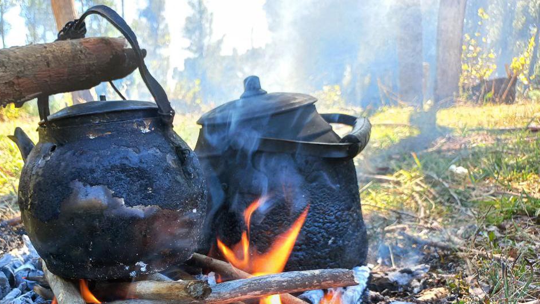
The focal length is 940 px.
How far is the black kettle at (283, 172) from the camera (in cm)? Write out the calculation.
Endpoints: (284, 92), (285, 270)
True span ≈ 20.4 cm
Span in the image = √((285 − 284)² + (270 − 92)²) = 178 px
Depth = focal length × true span ÷ span in the image = 940 × 20.4 ÷ 178 = 107.7 cm
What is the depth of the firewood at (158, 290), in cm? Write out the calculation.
Endpoints: (91, 290), (211, 290)
True span ≈ 11.5 cm
Span in the image = 211 − 91 = 120 px
Depth = focal length × true span ÷ span in the image = 940 × 11.5 ÷ 120 = 90.1 cm
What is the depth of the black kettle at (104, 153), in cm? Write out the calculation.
Endpoints: (104, 5), (104, 281)
True span ≈ 26.7 cm
Span in the image = 281 − 5 = 276 px
Depth = focal length × true span ÷ span in the image = 940 × 26.7 ÷ 276 = 90.9 cm
